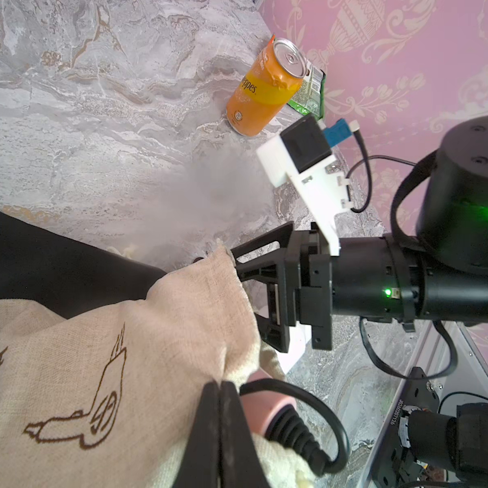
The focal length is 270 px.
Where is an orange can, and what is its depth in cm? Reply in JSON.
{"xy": [273, 80], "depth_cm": 33.8}
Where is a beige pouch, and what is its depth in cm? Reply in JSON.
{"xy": [51, 382], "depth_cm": 15.6}
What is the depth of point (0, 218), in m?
0.24
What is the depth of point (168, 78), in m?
0.39
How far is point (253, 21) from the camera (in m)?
0.53
